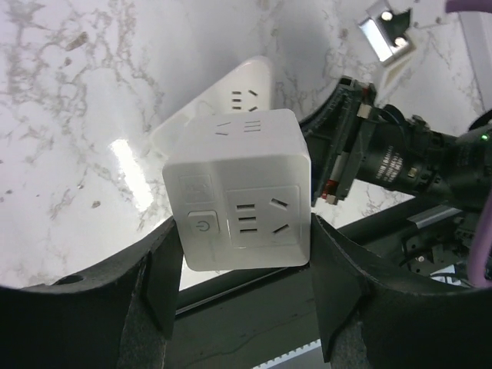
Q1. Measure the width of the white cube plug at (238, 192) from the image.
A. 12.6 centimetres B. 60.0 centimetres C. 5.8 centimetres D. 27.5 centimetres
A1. C

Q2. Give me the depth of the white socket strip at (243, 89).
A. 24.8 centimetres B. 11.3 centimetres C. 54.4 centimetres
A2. A

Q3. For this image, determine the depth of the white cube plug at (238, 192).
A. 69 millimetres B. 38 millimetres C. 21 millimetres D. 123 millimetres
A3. D

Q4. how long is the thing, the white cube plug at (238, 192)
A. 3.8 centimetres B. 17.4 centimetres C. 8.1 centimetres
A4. C

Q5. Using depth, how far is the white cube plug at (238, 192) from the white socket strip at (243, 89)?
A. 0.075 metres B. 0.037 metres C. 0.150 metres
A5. C

